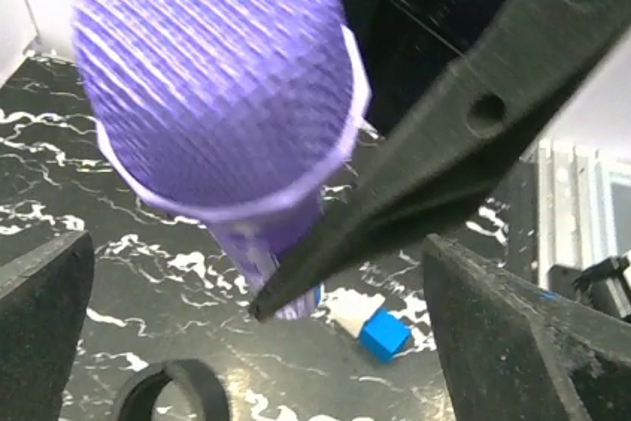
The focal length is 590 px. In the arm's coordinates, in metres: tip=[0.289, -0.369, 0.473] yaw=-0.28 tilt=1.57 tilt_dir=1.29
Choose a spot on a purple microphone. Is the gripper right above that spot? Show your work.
Purple microphone: at (224, 81)
Going straight down, the gripper lands at: (256, 247)
Error right in the picture ≈ -0.006 m
Error up in the picture ≈ -0.019 m, after correcting for the viewing angle (in raw pixels, the point is above the landing spot)
Picture right, in the arm's axes = (cos(yaw), sin(yaw)) = (cos(-0.28), sin(-0.28)) = (0.961, -0.276)
Picture up, in the arm's axes = (-sin(yaw), cos(yaw)) = (0.276, 0.961)
Move = error right × picture right + error up × picture up = -0.006 × (0.961, -0.276) + (-0.019) × (0.276, 0.961) = (-0.011, -0.017) m
Goal = tip + move = (0.289, -0.369) + (-0.011, -0.017) = (0.278, -0.386) m
Length of the move = √((-0.011)² + (-0.017)²) = 0.02025 m
Lined up (within 0.02 m)? 0.02025 ≥ 0.02, so no
